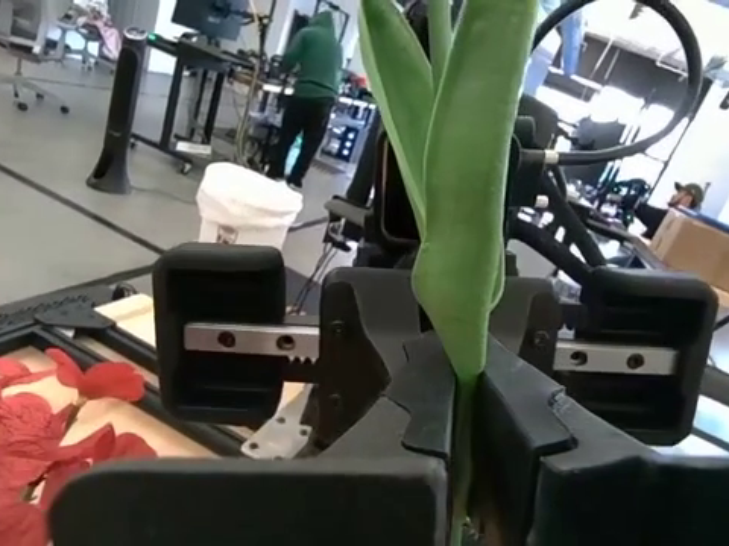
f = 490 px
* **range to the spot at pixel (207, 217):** 2.38m
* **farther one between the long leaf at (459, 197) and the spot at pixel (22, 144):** the spot at pixel (22, 144)
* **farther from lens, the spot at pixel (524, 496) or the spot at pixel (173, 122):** the spot at pixel (173, 122)
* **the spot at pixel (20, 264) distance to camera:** 2.34m
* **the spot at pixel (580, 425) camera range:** 0.06m
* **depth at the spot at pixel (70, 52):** 4.65m
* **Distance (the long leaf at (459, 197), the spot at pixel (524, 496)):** 0.05m
